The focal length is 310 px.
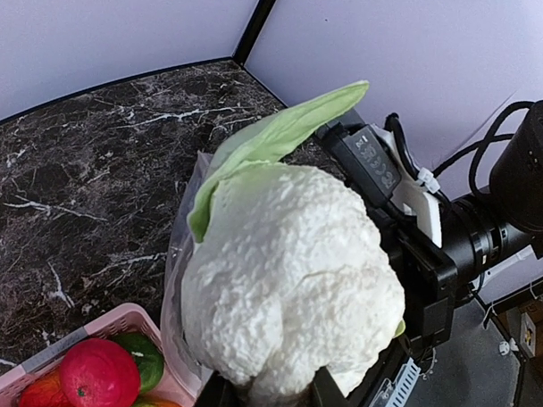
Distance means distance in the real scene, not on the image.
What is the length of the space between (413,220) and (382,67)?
22.94 inches

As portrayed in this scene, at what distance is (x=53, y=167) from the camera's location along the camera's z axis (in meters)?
0.396

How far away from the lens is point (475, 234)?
16.1cm

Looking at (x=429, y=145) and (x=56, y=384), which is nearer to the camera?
(x=56, y=384)

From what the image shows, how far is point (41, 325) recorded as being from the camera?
11.05 inches

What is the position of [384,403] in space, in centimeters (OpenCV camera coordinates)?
(19.1, 33.2, 41.2)

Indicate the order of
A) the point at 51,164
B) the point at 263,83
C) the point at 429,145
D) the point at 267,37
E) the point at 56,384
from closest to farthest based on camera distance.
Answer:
the point at 56,384
the point at 51,164
the point at 429,145
the point at 267,37
the point at 263,83

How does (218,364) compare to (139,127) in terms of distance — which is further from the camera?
(139,127)

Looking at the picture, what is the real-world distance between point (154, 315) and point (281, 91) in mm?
682

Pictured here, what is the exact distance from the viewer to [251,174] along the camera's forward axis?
8.5 cm

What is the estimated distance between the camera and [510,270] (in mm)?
601

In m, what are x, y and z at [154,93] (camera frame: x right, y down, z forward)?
(-0.244, -0.231, 0.580)

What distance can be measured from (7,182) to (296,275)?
1.619 feet

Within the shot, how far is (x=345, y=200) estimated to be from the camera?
7.9 cm

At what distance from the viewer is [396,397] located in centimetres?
42.6

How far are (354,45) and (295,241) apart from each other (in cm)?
71.1

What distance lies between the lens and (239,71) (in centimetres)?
75.9

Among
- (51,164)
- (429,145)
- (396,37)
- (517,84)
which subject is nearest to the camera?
(51,164)

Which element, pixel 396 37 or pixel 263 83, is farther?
pixel 263 83

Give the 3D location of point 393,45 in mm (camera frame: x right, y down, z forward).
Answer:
(272, -351, 582)

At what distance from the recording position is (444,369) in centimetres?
50.3

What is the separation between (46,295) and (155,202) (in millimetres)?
217

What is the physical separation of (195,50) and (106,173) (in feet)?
1.407
